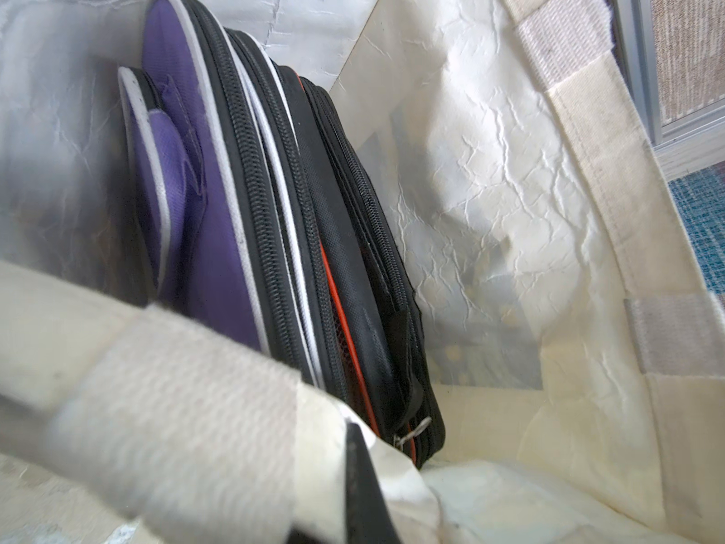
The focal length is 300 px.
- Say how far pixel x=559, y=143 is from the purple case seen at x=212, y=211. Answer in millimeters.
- roughly 174 millimeters
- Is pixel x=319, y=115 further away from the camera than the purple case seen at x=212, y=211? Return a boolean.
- true
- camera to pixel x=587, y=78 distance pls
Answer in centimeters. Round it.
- roughly 15 centimeters
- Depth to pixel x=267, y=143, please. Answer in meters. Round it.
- roughly 0.12 meters
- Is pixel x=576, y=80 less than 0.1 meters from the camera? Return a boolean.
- false
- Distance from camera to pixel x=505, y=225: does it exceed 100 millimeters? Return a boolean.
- true
